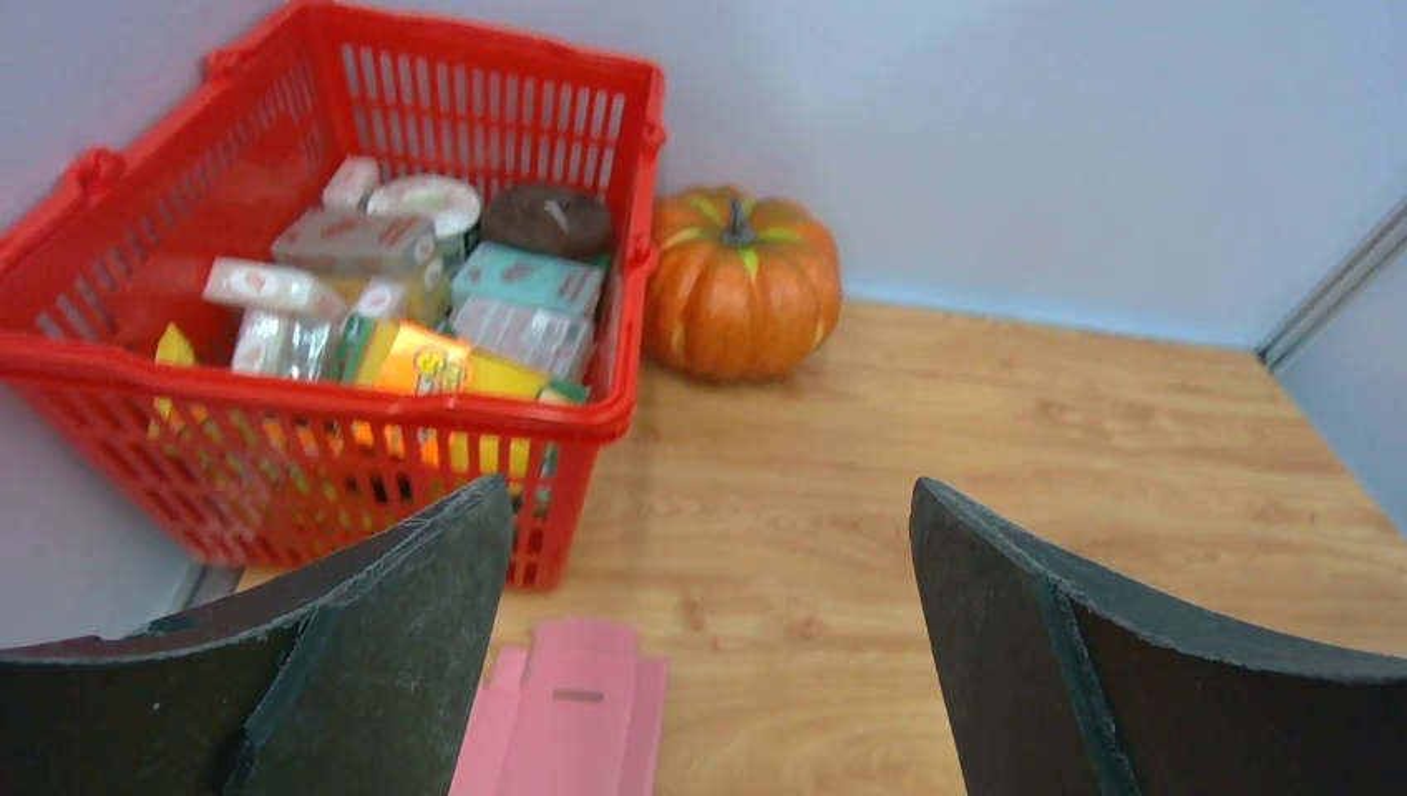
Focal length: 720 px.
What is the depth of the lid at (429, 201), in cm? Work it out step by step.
Real span ≈ 9.7 cm
Edges: (383, 184), (478, 219)
Span in the image = √((478 − 383)² + (219 − 184)²) = 101 px
Depth = focal length × real span / span in the image = 720 × 9.7 / 101 = 69.1 cm
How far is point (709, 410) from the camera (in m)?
0.697
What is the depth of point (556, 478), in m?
0.404
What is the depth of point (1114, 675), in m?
0.074
